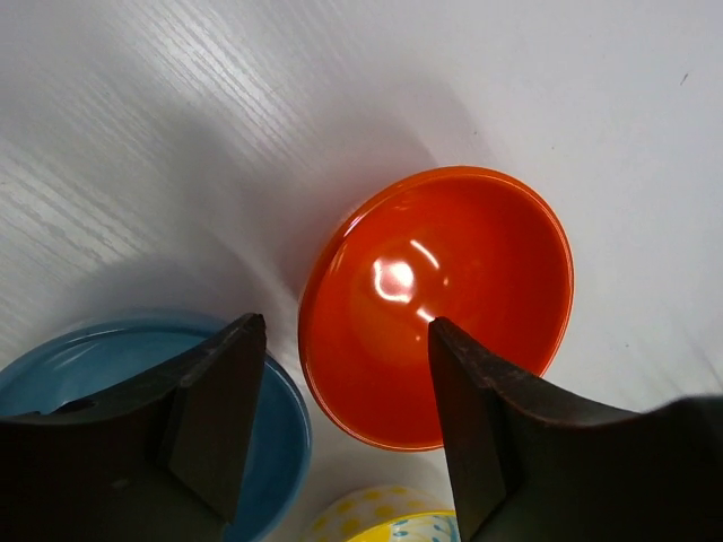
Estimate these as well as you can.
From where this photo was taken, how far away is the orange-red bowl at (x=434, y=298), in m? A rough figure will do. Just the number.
0.20
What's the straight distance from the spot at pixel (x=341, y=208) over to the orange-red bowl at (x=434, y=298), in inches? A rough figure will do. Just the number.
2
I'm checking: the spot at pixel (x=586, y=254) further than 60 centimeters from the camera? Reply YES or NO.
NO
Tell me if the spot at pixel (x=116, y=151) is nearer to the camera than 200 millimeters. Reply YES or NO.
YES
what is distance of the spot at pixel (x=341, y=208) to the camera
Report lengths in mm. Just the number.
194
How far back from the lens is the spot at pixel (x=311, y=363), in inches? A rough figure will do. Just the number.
6
